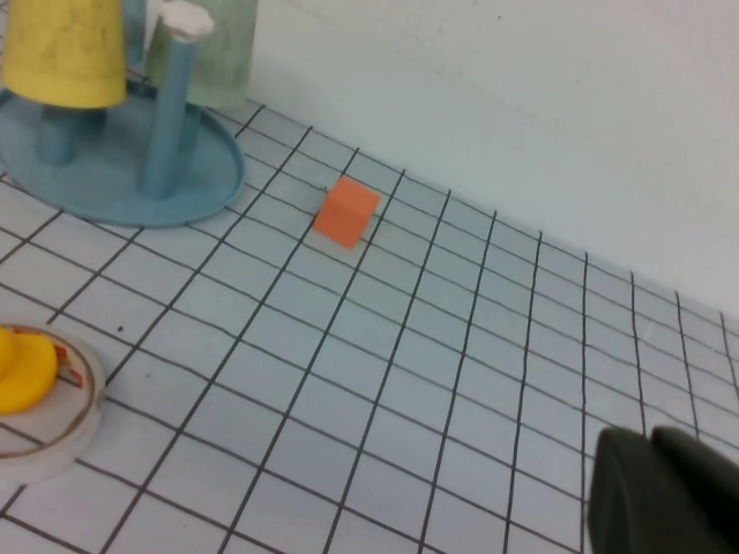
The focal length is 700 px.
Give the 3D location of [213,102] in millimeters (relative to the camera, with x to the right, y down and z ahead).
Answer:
(-95, -119, 454)

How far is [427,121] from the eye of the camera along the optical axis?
55.7cm

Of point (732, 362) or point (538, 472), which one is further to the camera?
point (732, 362)

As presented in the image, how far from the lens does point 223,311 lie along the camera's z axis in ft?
1.310

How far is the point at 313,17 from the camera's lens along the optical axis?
1.731 feet

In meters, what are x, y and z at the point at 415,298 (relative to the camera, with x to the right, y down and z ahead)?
(0.037, 0.009, 0.469)

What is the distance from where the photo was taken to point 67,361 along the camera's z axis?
32.9 centimetres

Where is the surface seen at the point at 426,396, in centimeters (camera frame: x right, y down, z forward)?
(3.9, 6.6, 41.0)

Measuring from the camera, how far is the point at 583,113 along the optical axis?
529 millimetres

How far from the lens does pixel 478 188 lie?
582 mm

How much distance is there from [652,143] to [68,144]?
1.351 ft

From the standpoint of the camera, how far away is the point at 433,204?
56.0 cm

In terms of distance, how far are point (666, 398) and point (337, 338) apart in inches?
9.61

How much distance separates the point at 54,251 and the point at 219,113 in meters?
0.200

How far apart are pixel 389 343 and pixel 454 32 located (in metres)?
0.242

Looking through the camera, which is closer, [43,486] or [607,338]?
[43,486]

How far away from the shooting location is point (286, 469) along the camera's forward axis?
34.3 cm

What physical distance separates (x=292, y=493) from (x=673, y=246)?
402 mm

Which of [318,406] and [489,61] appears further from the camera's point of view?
[489,61]

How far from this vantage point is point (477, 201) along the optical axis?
0.588 meters

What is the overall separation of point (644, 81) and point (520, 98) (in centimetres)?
8.7
